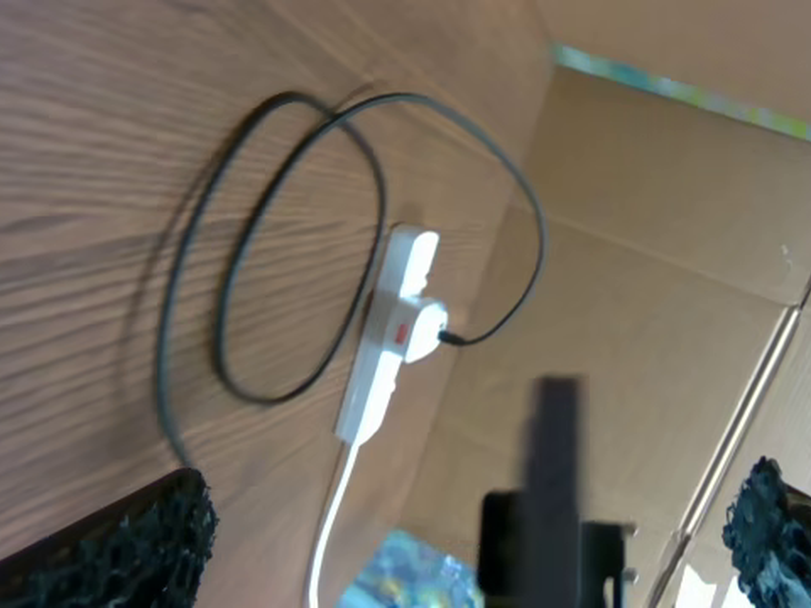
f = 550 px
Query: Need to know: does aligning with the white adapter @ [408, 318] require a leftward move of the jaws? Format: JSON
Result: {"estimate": true}
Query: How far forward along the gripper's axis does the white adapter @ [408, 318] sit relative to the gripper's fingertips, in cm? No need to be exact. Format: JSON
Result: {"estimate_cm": 33}
